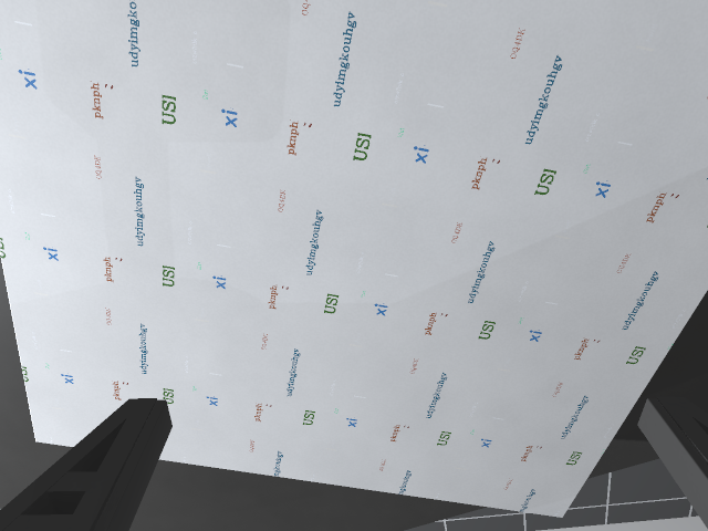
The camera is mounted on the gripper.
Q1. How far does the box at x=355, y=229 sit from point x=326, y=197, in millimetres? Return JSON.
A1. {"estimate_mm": 14}

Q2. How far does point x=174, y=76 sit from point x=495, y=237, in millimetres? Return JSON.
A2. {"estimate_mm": 107}

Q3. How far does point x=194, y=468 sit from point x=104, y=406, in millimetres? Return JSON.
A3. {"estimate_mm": 111}

